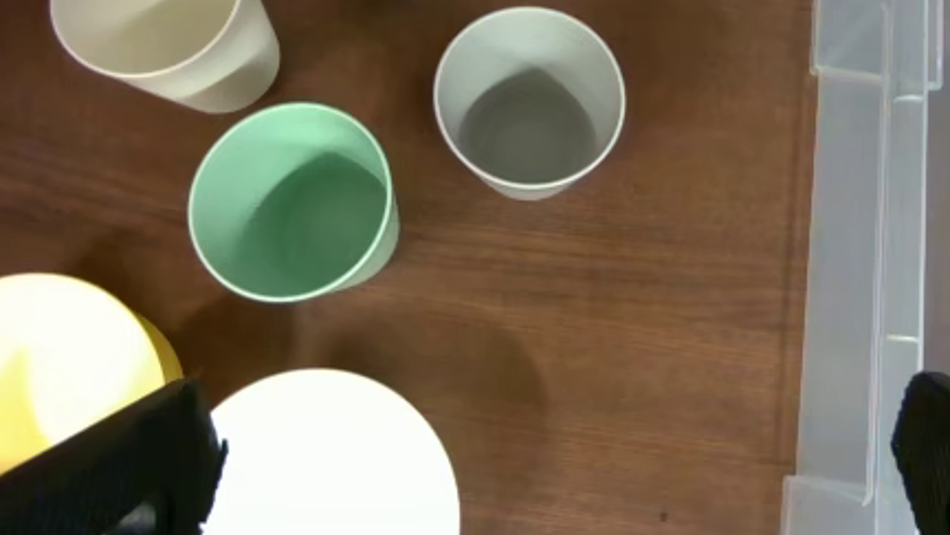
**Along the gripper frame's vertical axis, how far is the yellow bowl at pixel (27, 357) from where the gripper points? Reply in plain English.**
The up/down offset of the yellow bowl at pixel (27, 357) from the tool axis, in the gripper frame, is 15.4cm down.

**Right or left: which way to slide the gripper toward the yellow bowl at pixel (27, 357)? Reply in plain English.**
For alignment with the yellow bowl at pixel (27, 357), the direction of travel is left.

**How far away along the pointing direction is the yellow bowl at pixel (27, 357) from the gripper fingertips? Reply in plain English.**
Along where the gripper points, the separation between its tips and the yellow bowl at pixel (27, 357) is 18.4cm.

